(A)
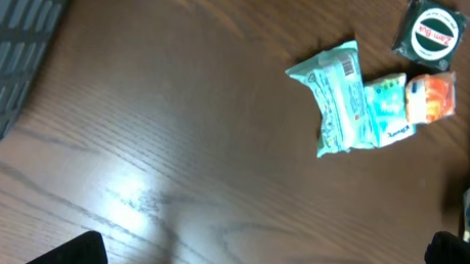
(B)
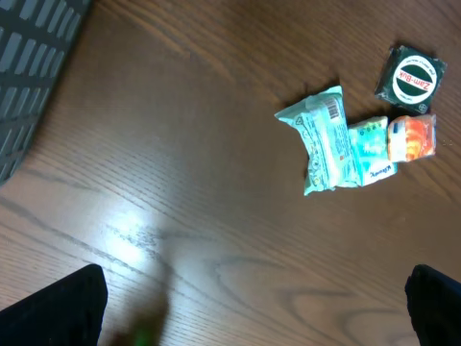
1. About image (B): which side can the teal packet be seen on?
Right
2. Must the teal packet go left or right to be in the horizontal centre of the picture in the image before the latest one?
Left
